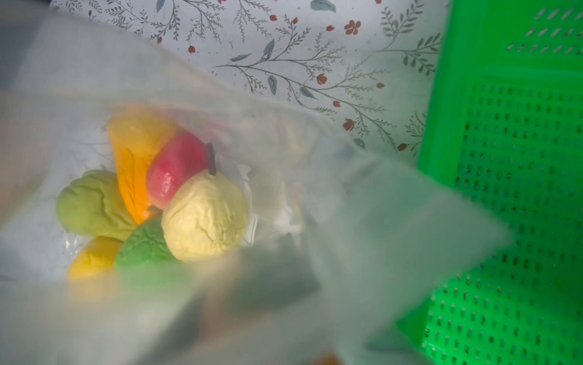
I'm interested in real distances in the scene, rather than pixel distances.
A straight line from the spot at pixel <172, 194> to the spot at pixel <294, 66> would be 176 mm long.
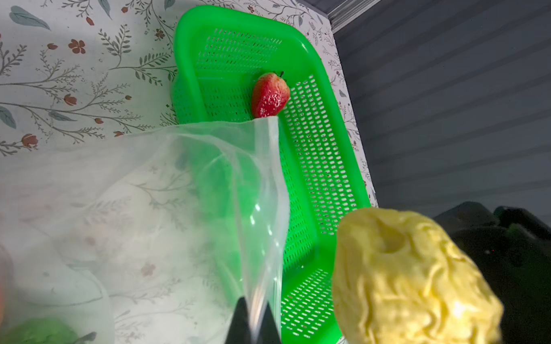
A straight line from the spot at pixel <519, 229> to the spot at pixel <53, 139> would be 357 mm long.
